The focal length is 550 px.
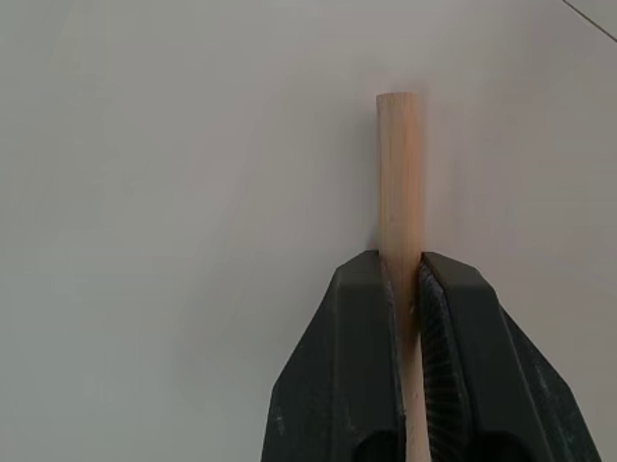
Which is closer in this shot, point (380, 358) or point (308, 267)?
point (380, 358)

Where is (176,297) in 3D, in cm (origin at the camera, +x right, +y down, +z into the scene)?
(-2.4, 1.2, 10.2)

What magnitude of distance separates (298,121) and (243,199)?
0.059ft

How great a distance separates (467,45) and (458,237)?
0.039 m

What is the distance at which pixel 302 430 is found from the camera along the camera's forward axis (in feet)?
0.201

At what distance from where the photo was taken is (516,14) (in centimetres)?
10.8

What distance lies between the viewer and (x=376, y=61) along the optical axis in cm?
10.6

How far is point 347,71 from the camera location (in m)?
0.105

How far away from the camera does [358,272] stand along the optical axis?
0.084m

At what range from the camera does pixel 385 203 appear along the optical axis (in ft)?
0.326

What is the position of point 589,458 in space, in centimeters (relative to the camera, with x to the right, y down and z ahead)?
(3.1, 2.5, 5.8)

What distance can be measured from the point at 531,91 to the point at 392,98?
30 mm

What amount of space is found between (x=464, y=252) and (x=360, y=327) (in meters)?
0.040

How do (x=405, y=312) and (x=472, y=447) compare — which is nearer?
(x=472, y=447)

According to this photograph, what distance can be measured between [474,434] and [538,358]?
1.6 centimetres

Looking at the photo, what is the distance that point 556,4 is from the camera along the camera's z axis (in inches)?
4.30

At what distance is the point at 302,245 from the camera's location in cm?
10.2

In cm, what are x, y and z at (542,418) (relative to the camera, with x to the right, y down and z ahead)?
(2.6, 2.1, 6.0)

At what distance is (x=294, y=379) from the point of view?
0.219 ft

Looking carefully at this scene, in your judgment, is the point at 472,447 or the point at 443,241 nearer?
the point at 472,447
